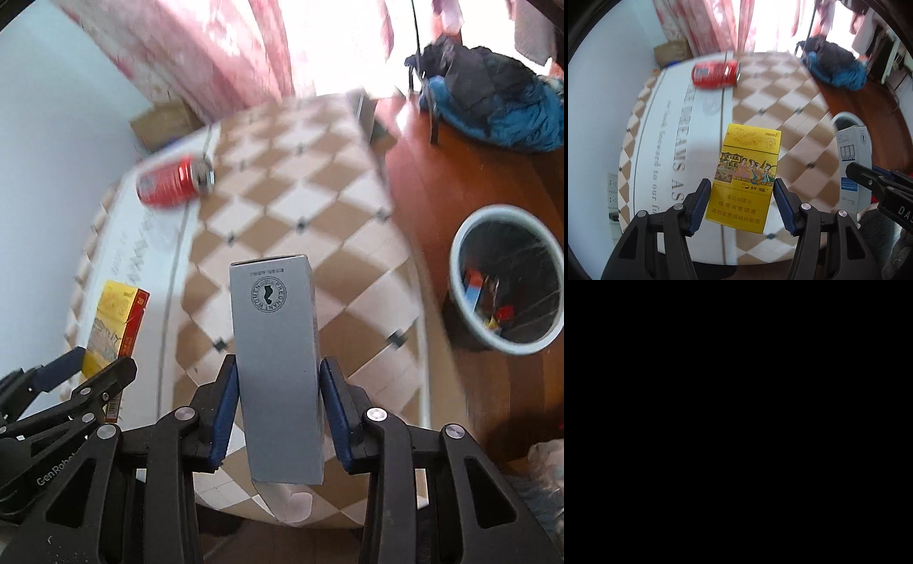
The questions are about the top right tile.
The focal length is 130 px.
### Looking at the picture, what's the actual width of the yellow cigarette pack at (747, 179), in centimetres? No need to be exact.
5 centimetres

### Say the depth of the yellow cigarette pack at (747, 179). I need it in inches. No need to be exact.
4 inches

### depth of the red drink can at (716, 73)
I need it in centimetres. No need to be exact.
28 centimetres

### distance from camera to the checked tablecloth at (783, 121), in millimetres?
259 millimetres

